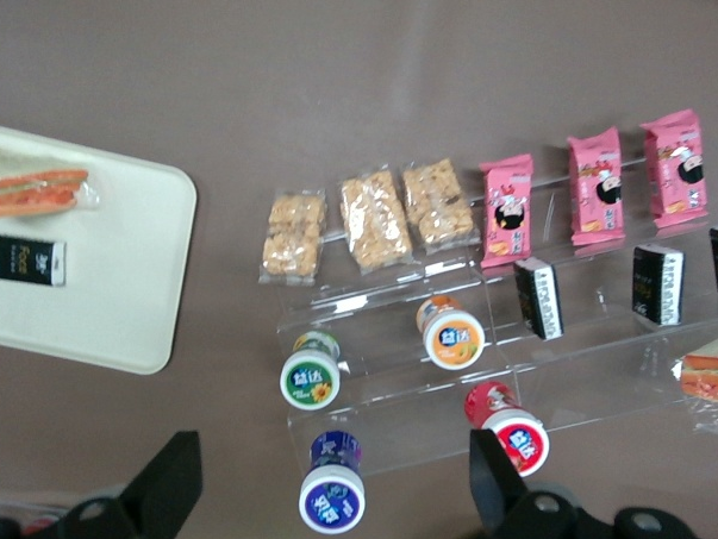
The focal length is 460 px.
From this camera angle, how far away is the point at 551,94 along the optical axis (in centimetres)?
55.1

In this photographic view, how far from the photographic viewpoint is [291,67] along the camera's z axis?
0.547m

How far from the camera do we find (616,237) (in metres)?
0.518

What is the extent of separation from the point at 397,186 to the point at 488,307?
0.623ft

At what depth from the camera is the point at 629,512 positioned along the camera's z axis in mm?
91

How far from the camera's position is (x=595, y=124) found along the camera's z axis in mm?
556

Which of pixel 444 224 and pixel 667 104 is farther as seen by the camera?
pixel 667 104

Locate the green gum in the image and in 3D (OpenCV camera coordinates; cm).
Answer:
[310,377], at (-4.5, 10.0, 42.5)

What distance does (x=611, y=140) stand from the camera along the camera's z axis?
501 mm

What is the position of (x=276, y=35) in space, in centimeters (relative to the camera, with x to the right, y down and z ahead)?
(-9.6, -27.5, 54.1)

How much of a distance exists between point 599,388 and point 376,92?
47.6cm

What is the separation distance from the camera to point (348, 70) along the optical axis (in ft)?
1.797

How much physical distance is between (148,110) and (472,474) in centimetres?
56.7

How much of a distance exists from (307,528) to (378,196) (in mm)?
470

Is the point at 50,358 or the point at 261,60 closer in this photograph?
the point at 261,60

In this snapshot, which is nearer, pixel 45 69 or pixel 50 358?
pixel 45 69

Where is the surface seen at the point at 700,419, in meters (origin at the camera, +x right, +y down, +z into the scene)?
(0.354, 0.155, 0.460)

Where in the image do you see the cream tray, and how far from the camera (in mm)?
(113, 288), 585 mm

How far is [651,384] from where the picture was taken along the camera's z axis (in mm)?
585
